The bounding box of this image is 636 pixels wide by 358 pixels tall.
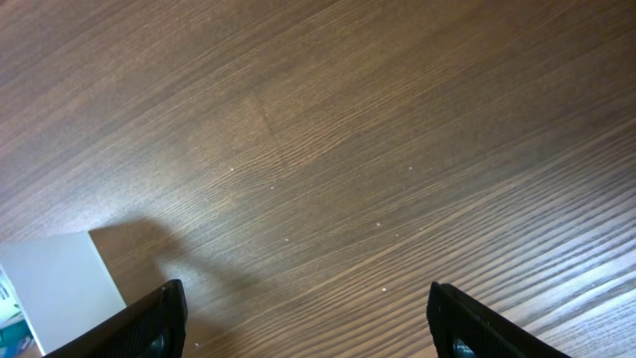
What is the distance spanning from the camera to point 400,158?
33.8 cm

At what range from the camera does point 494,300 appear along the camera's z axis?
31.9 cm

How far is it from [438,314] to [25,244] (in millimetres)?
391

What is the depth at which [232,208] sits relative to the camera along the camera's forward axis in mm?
362

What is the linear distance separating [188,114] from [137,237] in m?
0.156

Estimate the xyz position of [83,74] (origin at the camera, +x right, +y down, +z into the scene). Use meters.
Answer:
(-0.287, -0.129, 0.397)

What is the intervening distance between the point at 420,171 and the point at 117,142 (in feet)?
1.160

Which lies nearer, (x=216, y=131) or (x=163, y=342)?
(x=163, y=342)

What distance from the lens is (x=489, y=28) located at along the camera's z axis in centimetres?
33.0

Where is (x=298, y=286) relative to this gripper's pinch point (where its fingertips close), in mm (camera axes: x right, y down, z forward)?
(-18, 83, 253)

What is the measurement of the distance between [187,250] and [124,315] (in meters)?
0.322

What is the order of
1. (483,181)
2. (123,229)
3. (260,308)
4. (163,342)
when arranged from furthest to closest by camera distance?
1. (123,229)
2. (260,308)
3. (483,181)
4. (163,342)

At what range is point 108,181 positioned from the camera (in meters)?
0.386

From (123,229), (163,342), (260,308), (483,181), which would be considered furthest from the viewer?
(123,229)

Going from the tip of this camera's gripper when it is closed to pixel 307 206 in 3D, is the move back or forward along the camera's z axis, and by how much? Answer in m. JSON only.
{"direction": "forward", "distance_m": 0.255}

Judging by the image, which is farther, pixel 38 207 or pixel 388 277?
pixel 38 207

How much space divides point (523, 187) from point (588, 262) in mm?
92

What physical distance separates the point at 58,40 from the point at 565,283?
64.0 cm

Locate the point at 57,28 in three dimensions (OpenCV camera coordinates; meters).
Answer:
(-0.327, -0.190, 0.405)

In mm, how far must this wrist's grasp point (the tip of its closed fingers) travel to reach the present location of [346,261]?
255

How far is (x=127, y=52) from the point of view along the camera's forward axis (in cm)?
38.9

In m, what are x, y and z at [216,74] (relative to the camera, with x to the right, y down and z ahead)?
(-0.114, -0.120, 0.372)

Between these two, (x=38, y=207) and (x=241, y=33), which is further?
(x=38, y=207)

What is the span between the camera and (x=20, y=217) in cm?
40.2

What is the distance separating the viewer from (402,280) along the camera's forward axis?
33.3 cm

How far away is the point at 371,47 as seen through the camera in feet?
1.139

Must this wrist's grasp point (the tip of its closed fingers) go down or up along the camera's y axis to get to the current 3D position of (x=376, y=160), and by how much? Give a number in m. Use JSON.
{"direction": "up", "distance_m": 0.053}
